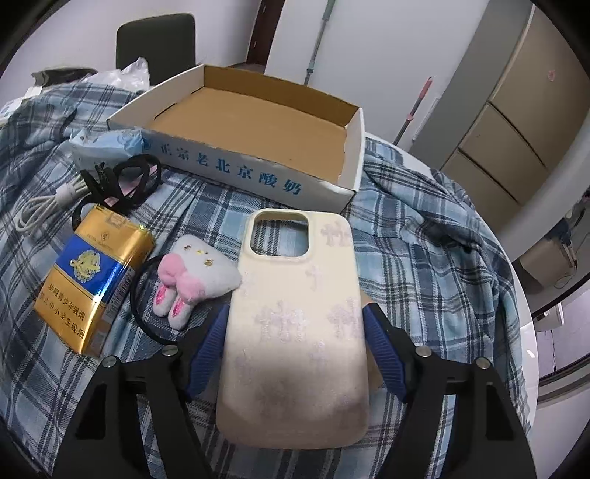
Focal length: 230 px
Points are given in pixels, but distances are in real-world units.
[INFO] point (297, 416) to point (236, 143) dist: 22.6 centimetres
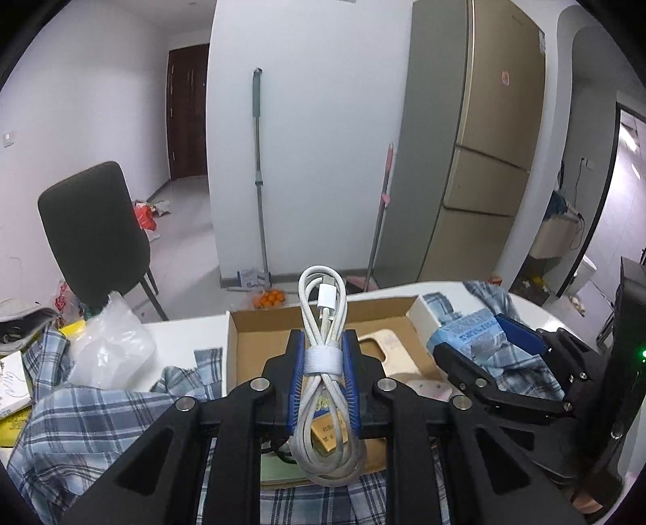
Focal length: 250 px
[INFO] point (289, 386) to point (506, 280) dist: 182.6 centimetres
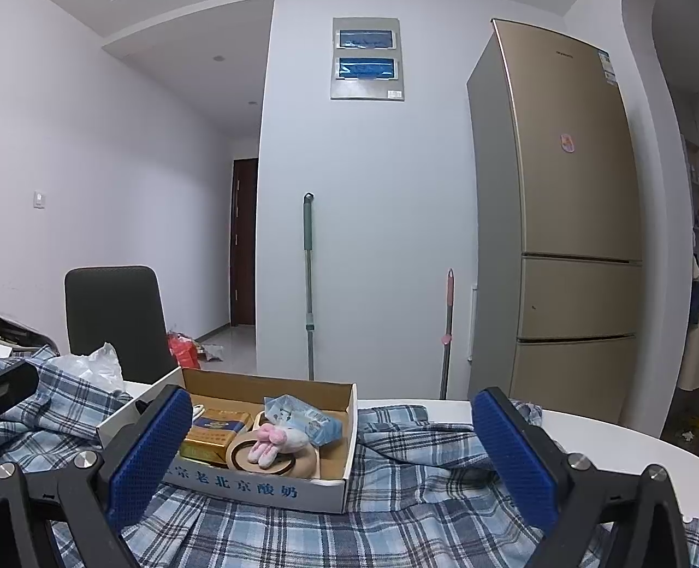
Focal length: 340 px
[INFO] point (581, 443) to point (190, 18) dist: 247.0 centimetres
